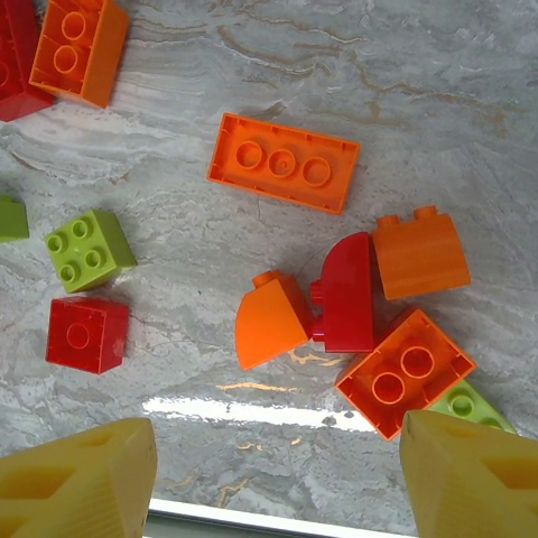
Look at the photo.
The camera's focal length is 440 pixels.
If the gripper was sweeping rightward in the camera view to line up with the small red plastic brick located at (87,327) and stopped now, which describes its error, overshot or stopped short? Overshot
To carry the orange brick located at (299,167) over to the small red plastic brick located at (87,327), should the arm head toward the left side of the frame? Yes
